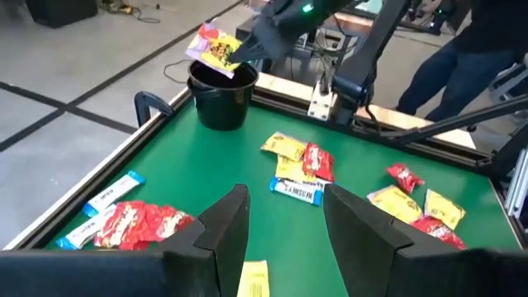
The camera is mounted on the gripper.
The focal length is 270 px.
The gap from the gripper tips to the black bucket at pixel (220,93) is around 0.429 m.
